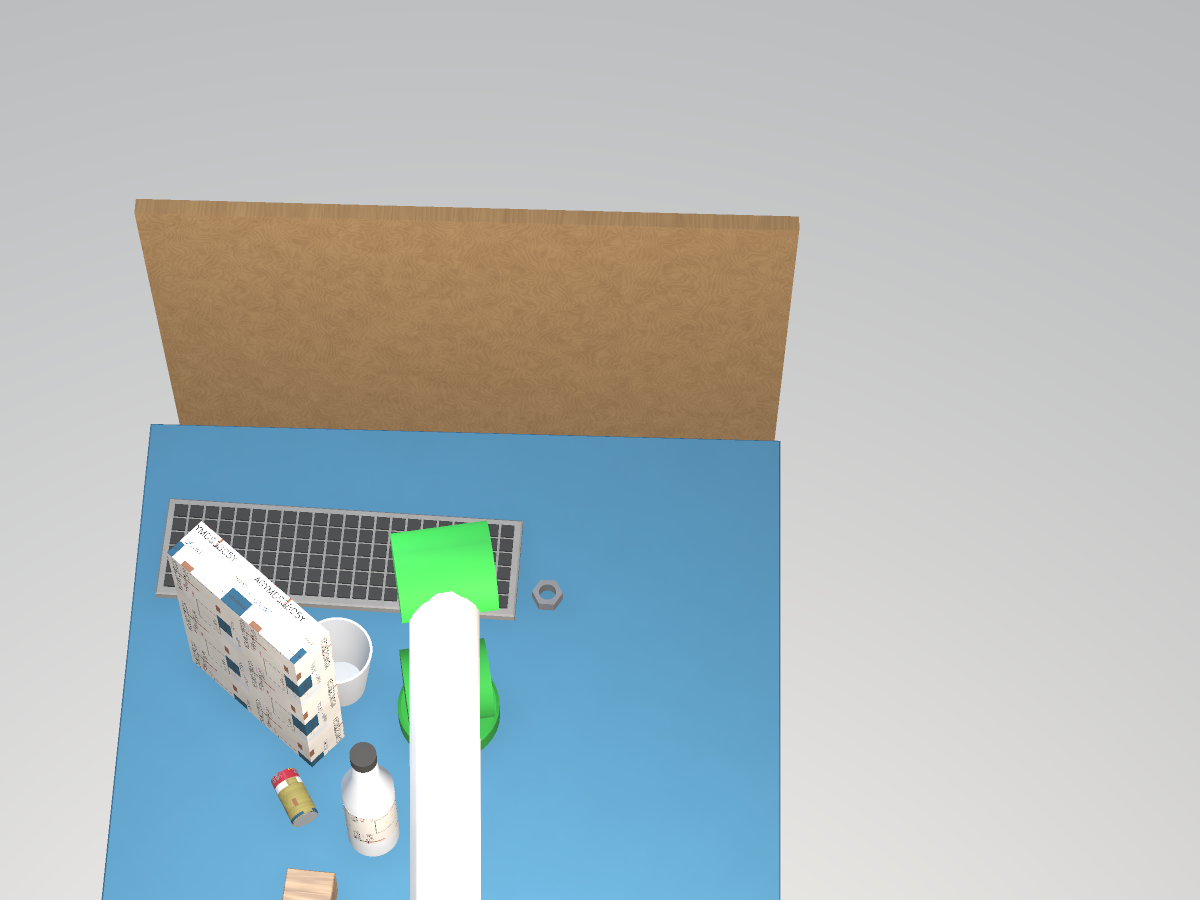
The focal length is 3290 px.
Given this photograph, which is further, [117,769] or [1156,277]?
[1156,277]

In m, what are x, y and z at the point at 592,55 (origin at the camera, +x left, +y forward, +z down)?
(0.012, 5.225, -0.627)

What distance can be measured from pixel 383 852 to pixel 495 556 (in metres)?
0.398

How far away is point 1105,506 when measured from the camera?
190.93 inches

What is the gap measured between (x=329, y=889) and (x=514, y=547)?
50.1 centimetres

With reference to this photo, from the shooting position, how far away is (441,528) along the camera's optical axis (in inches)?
131.52

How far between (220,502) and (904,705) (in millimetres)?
1168

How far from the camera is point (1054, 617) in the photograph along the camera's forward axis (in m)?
4.763

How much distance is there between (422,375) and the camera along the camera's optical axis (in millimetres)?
4296

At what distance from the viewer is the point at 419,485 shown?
4.041 metres

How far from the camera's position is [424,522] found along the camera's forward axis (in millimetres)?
3998

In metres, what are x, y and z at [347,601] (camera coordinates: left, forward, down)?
(0.304, 3.950, 0.182)

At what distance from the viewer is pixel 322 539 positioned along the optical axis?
3987mm

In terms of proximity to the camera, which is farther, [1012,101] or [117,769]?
[1012,101]

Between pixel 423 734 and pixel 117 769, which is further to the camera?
pixel 117 769

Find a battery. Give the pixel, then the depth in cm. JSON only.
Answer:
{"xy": [294, 797], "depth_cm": 380.9}

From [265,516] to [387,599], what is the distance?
19.0 cm

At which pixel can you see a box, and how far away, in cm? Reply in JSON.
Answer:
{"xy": [257, 643], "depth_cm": 365.7}

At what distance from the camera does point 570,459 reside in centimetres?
406.0
